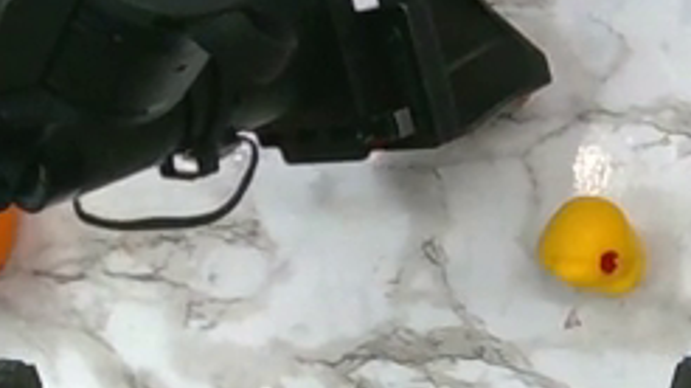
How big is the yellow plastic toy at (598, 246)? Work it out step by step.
True span ≈ 4.1 cm
Edges: (548, 222), (641, 268)
Span in the image = √((641 - 548)² + (268 - 222)²) = 104 px
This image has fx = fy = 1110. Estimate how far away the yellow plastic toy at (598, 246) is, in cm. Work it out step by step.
Distance from the camera = focal length × true span / span in the image = 1110 × 4.1 / 104 = 43.8 cm
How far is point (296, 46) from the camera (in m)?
0.35
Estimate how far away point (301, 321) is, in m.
0.51
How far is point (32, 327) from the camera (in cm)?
55.5
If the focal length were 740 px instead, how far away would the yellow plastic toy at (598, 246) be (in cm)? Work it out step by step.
Distance from the camera = focal length × true span / span in the image = 740 × 4.1 / 104 = 29.2 cm
